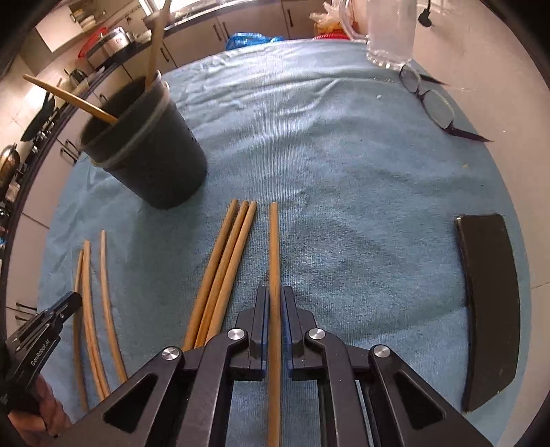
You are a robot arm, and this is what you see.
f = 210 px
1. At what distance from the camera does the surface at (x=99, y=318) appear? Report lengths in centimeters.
15.1 centimeters
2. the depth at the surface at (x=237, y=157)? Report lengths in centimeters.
18.2 centimeters
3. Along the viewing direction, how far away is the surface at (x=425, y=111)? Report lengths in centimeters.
16.8 centimeters
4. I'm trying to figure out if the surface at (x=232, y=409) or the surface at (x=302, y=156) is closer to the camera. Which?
the surface at (x=232, y=409)
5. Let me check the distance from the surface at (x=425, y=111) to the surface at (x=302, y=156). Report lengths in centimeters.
18.0 centimeters
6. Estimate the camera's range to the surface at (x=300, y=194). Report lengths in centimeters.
15.6 centimeters
